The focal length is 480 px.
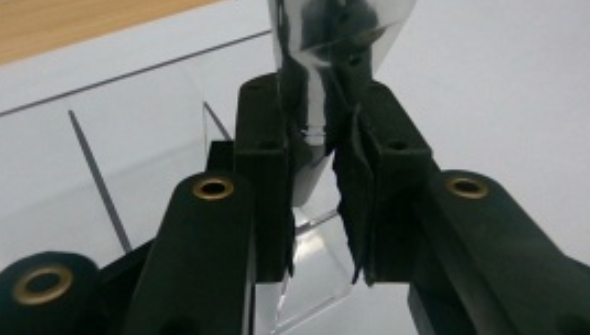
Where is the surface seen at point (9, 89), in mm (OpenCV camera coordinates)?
(-160, -44, 259)

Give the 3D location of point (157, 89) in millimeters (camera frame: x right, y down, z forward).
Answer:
(-42, -24, 144)

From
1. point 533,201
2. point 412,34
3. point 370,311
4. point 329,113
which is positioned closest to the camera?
point 329,113

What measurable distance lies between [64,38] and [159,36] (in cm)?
7.3

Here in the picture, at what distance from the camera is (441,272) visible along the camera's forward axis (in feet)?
0.257

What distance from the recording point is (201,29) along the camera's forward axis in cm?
30.5

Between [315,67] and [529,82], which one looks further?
[529,82]

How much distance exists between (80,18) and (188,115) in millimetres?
227

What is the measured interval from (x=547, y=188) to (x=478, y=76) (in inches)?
3.42

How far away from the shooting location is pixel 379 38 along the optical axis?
7.6 cm

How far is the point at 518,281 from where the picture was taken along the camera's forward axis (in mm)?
58

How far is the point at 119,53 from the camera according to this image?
28.5 centimetres

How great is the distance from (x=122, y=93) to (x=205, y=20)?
0.190 meters

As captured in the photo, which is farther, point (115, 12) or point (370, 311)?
point (115, 12)

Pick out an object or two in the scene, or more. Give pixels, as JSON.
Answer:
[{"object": "clear box", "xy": [34, 192]}]

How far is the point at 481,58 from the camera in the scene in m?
0.320

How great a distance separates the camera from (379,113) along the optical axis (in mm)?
92

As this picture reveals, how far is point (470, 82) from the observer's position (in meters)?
0.303
